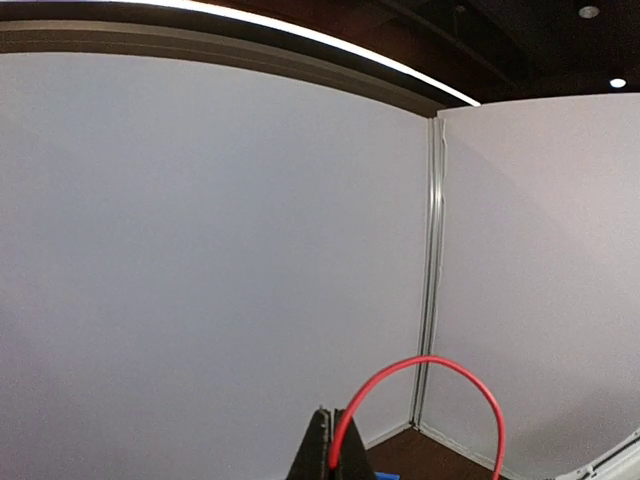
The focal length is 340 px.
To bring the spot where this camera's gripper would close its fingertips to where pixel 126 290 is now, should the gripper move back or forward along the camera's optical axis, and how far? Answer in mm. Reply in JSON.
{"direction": "forward", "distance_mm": 407}

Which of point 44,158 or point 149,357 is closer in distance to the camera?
point 44,158

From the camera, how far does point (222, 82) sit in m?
0.56

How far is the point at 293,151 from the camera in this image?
661 millimetres

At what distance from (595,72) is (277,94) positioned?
11.927ft

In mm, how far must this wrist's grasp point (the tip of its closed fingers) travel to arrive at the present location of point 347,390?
783

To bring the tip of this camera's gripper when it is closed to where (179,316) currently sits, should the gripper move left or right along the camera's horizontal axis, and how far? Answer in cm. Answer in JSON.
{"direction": "left", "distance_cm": 26.9}

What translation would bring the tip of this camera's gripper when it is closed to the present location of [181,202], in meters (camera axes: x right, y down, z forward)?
(-0.256, -0.136, 0.451)

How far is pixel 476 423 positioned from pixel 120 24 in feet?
10.15

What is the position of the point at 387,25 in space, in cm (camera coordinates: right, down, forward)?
(53.9, -205.2, 258.2)

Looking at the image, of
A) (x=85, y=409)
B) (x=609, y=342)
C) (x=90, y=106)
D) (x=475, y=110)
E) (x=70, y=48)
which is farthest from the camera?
(x=70, y=48)

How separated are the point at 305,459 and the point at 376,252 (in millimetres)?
766

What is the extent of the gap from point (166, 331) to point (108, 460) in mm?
310

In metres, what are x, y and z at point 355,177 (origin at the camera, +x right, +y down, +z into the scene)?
(0.062, -0.167, 0.761)

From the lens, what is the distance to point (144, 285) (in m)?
0.52

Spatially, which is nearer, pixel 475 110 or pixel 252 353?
pixel 252 353

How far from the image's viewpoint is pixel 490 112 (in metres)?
0.76

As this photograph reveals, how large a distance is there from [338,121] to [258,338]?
0.50m

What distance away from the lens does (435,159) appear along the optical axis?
0.90 meters

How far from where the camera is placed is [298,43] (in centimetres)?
254.7

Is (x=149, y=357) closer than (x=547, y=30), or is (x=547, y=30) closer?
(x=149, y=357)

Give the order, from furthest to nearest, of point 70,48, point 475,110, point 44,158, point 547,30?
point 547,30
point 70,48
point 475,110
point 44,158

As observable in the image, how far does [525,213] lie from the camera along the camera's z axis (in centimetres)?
70.9

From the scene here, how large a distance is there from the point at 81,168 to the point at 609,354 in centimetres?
107.3

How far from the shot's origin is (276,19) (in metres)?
2.03

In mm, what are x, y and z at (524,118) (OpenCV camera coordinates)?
(477, -321, 684)

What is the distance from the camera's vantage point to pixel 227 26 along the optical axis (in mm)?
2162
